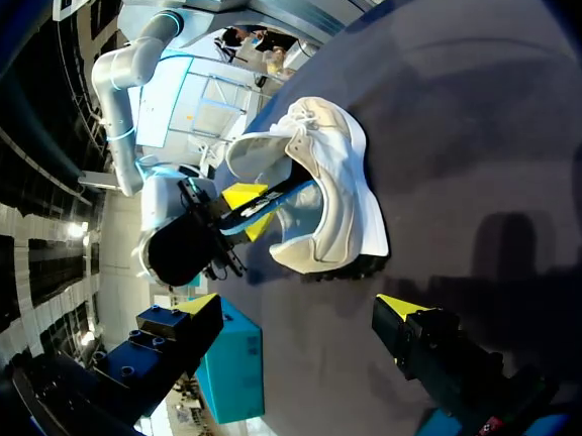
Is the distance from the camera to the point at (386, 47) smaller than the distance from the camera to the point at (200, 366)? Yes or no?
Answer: yes
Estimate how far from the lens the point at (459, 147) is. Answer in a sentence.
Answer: That's 0.154 m.
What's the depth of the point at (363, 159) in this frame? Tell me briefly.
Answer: Somewhere near 0.261 m.
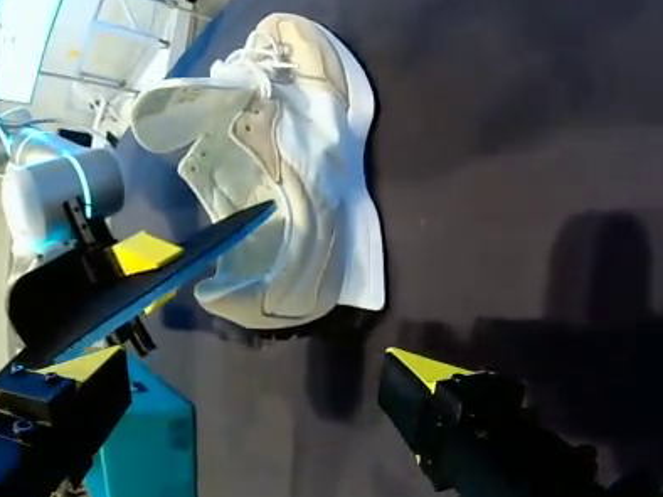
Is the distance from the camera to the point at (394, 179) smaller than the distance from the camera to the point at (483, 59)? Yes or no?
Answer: no
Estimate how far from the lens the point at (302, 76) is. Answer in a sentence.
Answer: That's 0.246 m.
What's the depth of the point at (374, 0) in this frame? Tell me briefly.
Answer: Somewhere near 0.266 m.
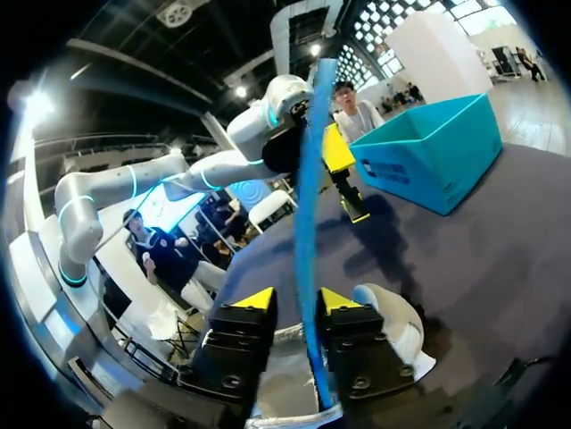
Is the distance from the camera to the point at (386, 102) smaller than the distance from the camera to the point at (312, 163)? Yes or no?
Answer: no
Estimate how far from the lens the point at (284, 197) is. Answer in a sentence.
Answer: That's 1.778 m.
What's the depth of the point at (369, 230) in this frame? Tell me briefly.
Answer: Somewhere near 0.377 m.
